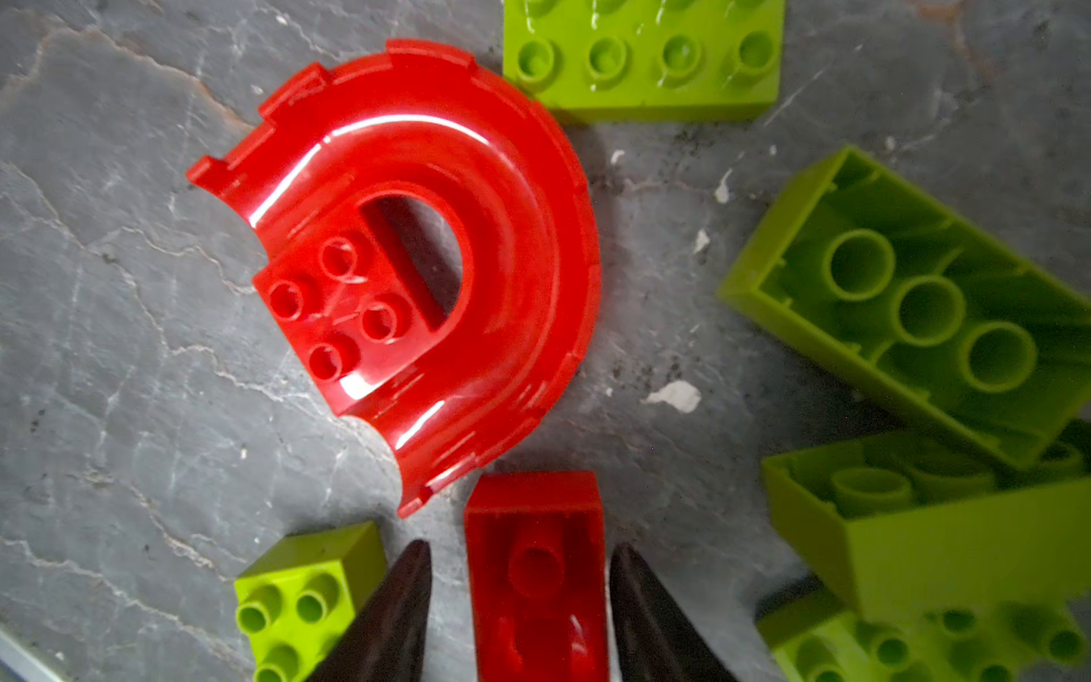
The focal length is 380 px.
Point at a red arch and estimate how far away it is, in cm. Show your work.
Pixel: (532, 266)
Endpoints: (314, 64), (542, 418)
Size in the image = √((542 - 314)² + (418 - 64)²) = 421 px
Actual size ≈ 9.4 cm
Depth = focal length × actual size / size in the image = 380 × 9.4 / 421 = 8.5 cm
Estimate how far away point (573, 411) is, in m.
0.11
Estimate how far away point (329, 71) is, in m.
0.09
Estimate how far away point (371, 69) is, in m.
0.09
